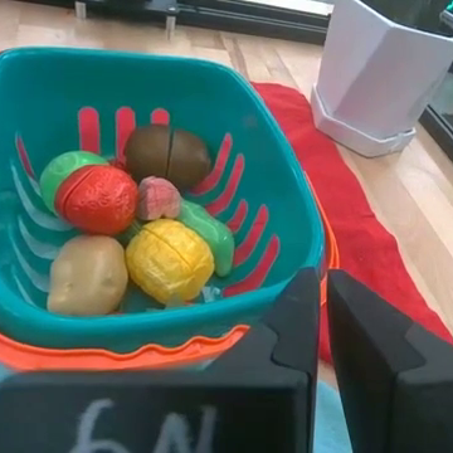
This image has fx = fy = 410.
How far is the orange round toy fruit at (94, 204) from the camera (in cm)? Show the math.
True size ≈ 4.2 cm
Opposite edges: (89, 233), (103, 165)
Size in the image = √((103 - 89)² + (233 - 165)²) = 69 px
Distance = focal length · true size / size in the image = 410 · 4.2 / 69 = 25.0 cm
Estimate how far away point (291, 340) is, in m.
0.068
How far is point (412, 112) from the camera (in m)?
0.439
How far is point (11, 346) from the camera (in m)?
0.148
